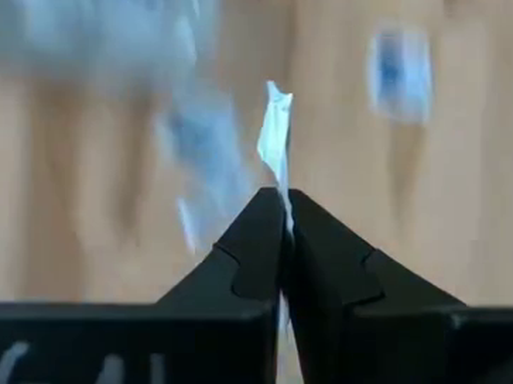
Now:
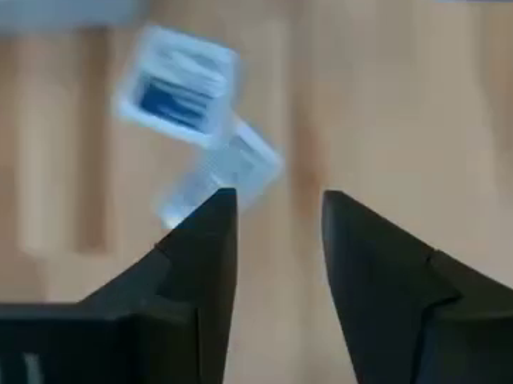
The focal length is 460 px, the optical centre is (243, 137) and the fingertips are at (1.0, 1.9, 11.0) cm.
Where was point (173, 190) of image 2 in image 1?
[188, 202]
